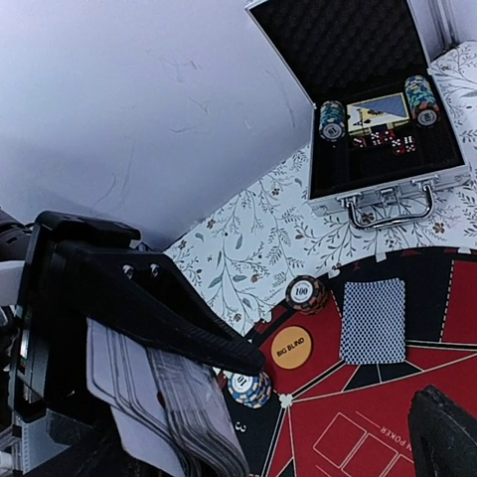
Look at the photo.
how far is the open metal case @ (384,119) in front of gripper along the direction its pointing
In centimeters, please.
41.0 cm
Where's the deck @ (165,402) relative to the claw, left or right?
left
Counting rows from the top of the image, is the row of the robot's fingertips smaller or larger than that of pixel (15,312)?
larger
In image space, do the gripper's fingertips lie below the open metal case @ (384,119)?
yes
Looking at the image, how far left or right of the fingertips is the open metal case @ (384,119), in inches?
5.7 in to the right
